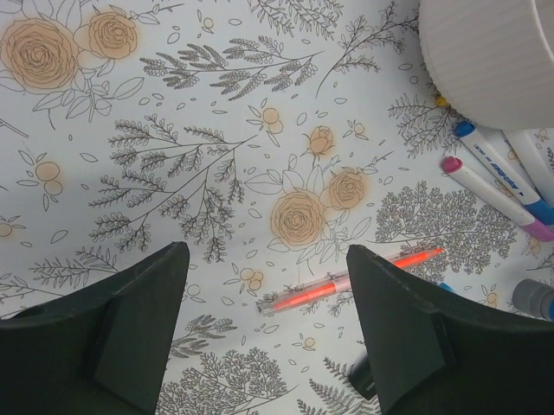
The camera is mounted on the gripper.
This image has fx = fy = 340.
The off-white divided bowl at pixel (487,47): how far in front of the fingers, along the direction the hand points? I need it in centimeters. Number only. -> 9.9
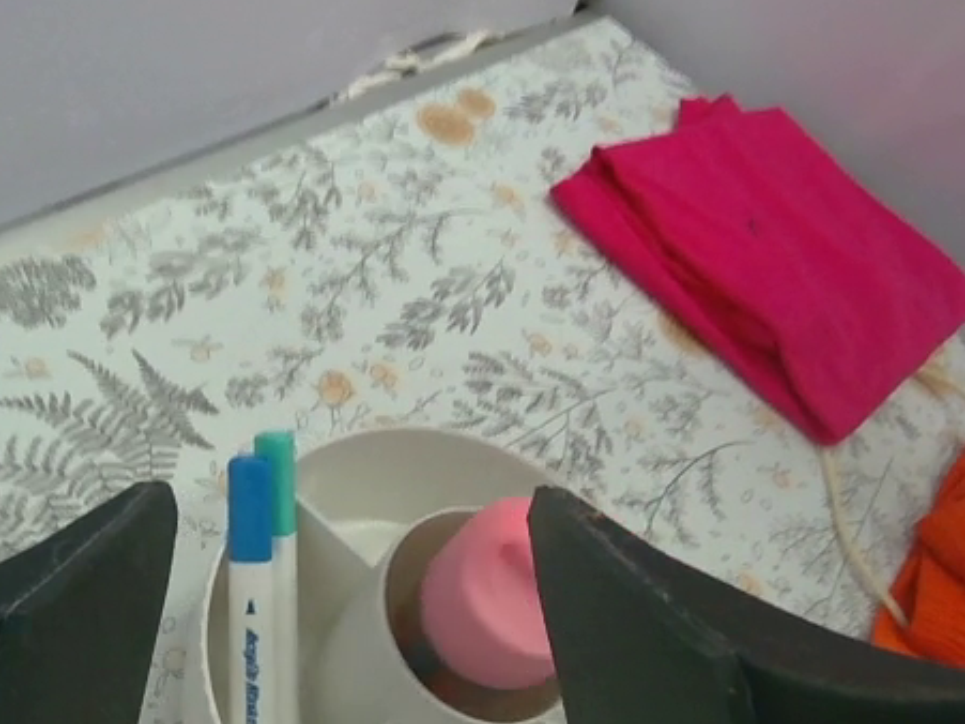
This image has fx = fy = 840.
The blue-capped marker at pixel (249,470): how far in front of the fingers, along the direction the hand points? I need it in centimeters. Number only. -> 5.7
